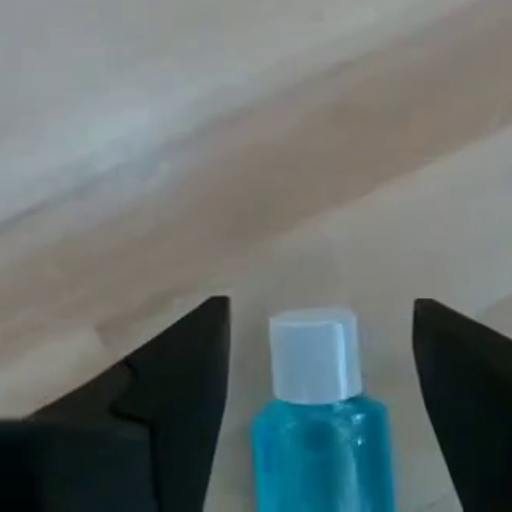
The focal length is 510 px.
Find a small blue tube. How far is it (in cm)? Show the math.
Pixel: (314, 427)
Edges: (255, 416), (385, 407)
Span in pixels = √((385 - 255)² + (416 - 407)²) = 130 px
Actual span ≈ 3.3 cm
Distance from the camera = focal length × actual span / span in pixels = 510 × 3.3 / 130 = 12.9 cm
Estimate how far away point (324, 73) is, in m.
0.140
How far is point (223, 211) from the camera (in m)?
0.140
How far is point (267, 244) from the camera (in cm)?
14.0
